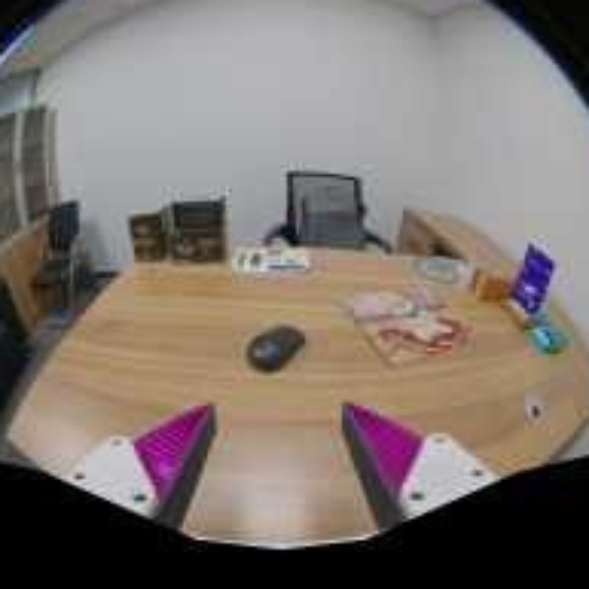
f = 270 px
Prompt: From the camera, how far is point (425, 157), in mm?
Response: Around 1583 mm.

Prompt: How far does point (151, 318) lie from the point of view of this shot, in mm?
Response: Its depth is about 475 mm.

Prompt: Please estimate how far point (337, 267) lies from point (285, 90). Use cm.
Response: I get 143.7 cm.

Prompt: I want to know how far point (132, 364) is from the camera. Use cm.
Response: Roughly 36.9 cm from the viewpoint.

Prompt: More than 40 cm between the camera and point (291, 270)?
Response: Yes.

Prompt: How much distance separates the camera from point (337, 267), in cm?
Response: Around 70.1 cm.

